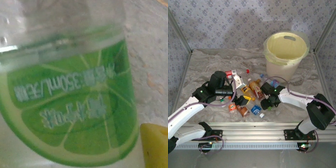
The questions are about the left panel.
Q1. How far apart are the fingertips and the green-labelled bottle at [60, 115]?
A1. The separation between the fingertips and the green-labelled bottle at [60, 115] measures 1.7 in.

